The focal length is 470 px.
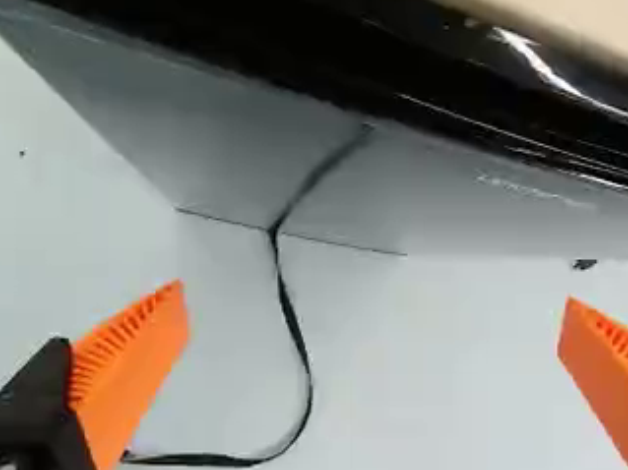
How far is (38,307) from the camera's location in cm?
80.9

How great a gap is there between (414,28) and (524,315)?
102.9 cm

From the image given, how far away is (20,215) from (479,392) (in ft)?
3.08

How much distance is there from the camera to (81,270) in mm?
825

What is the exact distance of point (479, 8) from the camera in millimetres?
173

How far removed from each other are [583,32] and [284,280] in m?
0.82

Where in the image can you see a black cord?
(298,339)

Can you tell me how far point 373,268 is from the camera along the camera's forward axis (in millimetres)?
1001

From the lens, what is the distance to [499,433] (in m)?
1.04

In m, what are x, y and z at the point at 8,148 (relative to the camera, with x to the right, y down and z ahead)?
(-0.482, -0.141, 0.815)

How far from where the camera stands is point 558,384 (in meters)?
1.07

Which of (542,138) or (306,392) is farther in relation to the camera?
(306,392)

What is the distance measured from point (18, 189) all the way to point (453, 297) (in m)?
0.83

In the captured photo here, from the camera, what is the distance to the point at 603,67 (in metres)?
0.18

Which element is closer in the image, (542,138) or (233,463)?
(542,138)

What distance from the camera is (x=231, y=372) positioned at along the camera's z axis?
0.94m

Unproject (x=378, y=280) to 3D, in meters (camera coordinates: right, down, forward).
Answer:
(0.141, 0.097, 1.002)
